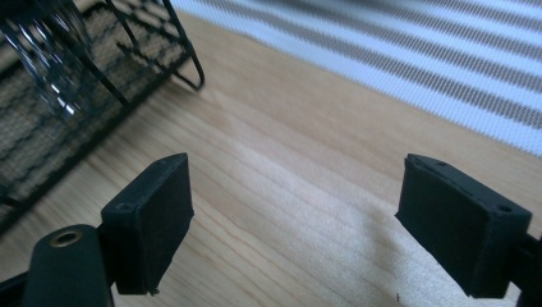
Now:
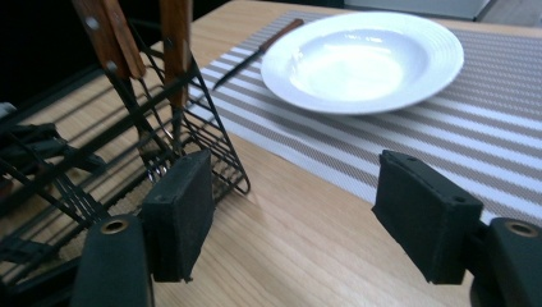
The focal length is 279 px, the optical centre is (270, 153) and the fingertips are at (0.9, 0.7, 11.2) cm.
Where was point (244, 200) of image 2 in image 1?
[195, 98]
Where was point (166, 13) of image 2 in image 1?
out of view
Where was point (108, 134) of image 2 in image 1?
out of view
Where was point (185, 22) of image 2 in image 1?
out of view
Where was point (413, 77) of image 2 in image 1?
out of view
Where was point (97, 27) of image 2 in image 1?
out of view
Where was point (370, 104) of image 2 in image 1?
out of view
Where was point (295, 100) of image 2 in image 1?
out of view
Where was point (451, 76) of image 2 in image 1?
out of view
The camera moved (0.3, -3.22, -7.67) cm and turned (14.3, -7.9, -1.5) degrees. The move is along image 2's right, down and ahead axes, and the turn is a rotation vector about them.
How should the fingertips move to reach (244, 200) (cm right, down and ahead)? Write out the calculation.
Match in image 1: (195, 98)
Lens distortion: small
Corrected for the turn = (195, 98) rotated by (-14.3, 7.9, 1.5) degrees = (237, 168)
Parallax in y = 168 - 200 = -32 px
Pixels from centre = 168 - 153 = 15 px
Depth = (focal length × move down - pixels from centre × move ahead) / parallax = (279 × (-3.22) - 15 × (-7.67)) / (-32) = (-898.38 - (-115.05)) / (-32) = -783.33 / (-32) = 24.5 cm
Right of the camera = (x - centre x) × depth / focal length = (244 - 270) × 24.5 / 279 = -2.3 cm
Down from the camera = (y - centre y) × depth / focal length = (200 - 153) × 24.5 / 279 = 4.1 cm
From the fingertips = (right, down, depth) - fingertips = (-2.3, 4.1, 24.5) - (0.9, 0.7, 11.2) = (-3.2, 3.4, 13.3) cm
Between the fingers? no
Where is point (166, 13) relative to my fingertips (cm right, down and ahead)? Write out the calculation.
Match in image 1: out of view, so can't triangulate
Estimated depth ≈ 13.1 cm
Right of the camera = (x - centre x) × depth / focal length = (166 - 270) × 13.1 / 279 = -4.9 cm
Down from the camera = (y - centre y) × depth / focal length = (13 - 153) × 13.1 / 279 = -6.6 cm
From the fingertips = (right, down, depth) - fingertips = (-4.9, -6.6, 13.1) - (0.9, 0.7, 11.2) = (-5.8, -7.3, 1.9) cm
Between the fingers? no
